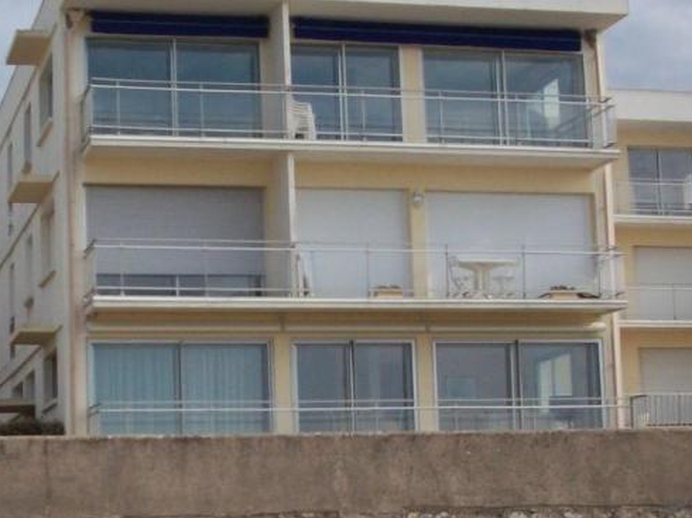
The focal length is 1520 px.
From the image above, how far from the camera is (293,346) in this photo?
2737 centimetres

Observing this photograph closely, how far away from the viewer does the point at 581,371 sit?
29223 mm

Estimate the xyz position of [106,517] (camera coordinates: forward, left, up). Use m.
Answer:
(11.99, 1.91, -2.07)

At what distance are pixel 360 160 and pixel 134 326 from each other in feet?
17.5

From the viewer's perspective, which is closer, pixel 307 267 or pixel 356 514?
pixel 356 514

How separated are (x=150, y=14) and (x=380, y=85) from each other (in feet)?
15.0

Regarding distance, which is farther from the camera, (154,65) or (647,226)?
(647,226)

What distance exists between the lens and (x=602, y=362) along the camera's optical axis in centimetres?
2937

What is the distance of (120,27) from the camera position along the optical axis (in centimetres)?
2747

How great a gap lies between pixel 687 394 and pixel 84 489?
23.1m

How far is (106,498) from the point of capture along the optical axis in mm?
12029

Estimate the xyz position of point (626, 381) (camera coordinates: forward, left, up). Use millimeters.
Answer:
(33650, -6002, -2678)

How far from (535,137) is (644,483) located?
16826 millimetres

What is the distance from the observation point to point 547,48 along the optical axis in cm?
3037

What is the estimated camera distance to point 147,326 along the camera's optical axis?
2657cm

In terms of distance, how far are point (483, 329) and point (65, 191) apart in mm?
8088

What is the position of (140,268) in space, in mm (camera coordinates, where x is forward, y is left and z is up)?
(26778, 3621, -163)

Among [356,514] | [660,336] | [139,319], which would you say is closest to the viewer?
[356,514]

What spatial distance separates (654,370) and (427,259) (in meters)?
8.01

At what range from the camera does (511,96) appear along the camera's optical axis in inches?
1174

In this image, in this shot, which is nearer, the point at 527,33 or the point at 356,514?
the point at 356,514

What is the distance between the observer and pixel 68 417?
26.3m

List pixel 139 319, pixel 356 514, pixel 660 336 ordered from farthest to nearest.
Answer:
pixel 660 336, pixel 139 319, pixel 356 514
